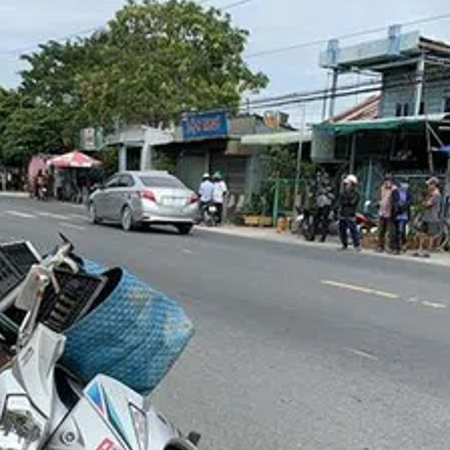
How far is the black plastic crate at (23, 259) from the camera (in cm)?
379.0
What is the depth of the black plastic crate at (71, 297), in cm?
322.9
